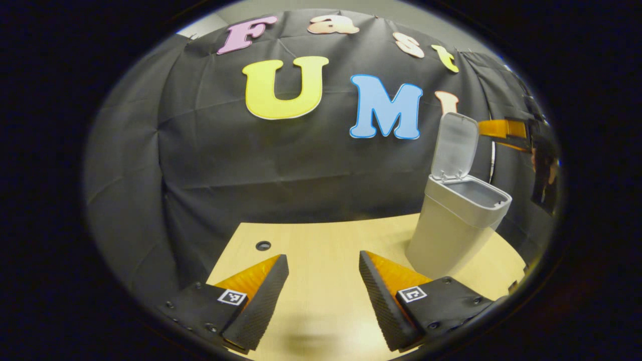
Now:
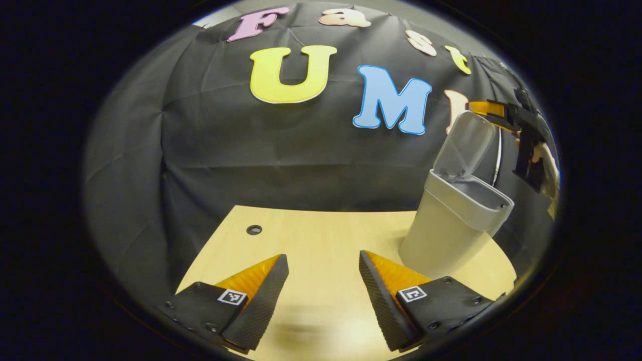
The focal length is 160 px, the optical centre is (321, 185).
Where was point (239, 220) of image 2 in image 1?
[247, 237]
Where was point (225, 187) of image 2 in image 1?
[229, 205]
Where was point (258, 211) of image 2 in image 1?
[264, 227]
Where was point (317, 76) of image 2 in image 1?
[312, 90]
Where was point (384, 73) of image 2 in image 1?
[376, 81]
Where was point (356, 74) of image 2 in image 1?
[349, 84]
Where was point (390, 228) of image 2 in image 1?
[395, 233]
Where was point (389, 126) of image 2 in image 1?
[385, 134]
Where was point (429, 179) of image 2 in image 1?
[428, 184]
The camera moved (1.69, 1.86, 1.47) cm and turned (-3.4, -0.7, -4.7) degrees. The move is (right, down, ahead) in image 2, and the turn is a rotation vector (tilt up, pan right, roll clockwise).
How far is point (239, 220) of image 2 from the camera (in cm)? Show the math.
Same point in image 1: (247, 237)
Lens distortion: too large to triangulate
Estimated depth ≈ 53.6 cm
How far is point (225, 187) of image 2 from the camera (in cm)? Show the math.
Same point in image 1: (229, 205)
Lens distortion: too large to triangulate
Estimated depth ≈ 64.2 cm
